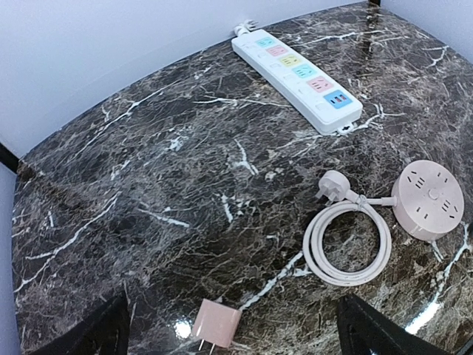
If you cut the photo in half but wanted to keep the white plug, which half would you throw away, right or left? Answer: Left
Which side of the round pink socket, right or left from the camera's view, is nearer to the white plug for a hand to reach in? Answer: Left
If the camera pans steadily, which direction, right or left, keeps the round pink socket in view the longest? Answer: Right
